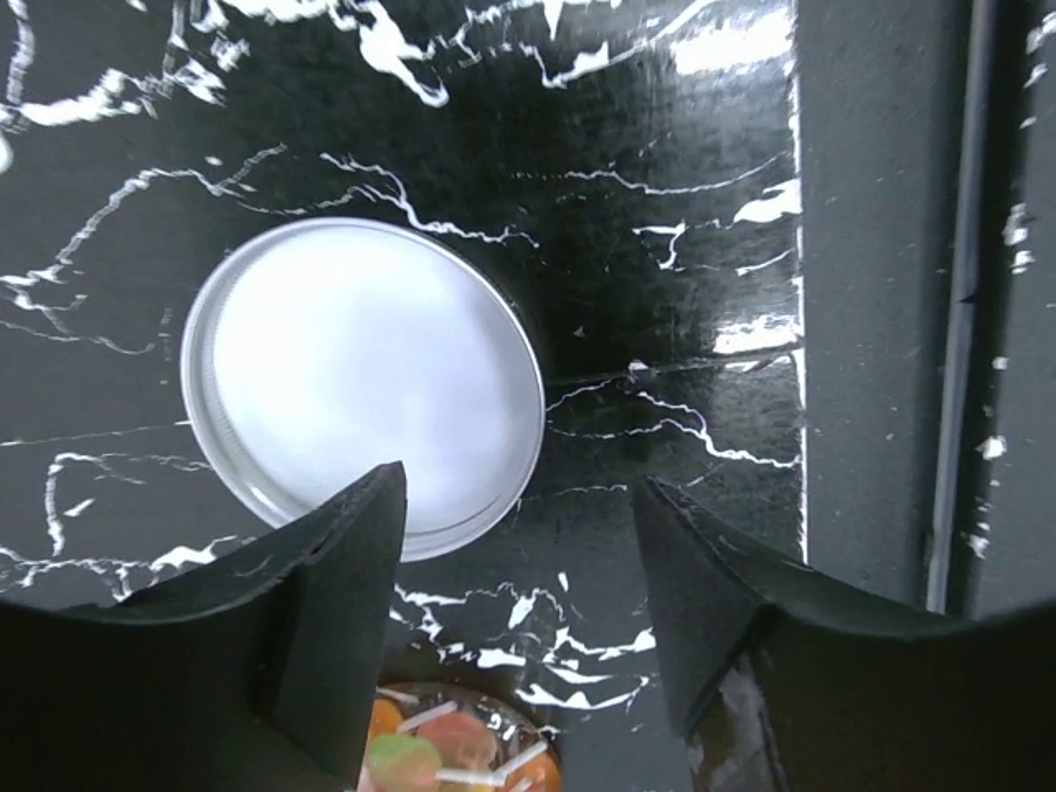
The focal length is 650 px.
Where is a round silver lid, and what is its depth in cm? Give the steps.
Position in the image: (350, 347)
Opposite edges: (183, 336), (542, 430)
Size in pixels = √((542 - 183)² + (430 - 336)²) = 371 px
True size ≈ 9.1 cm
Depth = focal length × true size / size in pixels = 650 × 9.1 / 371 = 15.9 cm
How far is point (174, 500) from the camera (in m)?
0.180
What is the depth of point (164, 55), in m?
0.133
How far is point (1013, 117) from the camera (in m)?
0.123
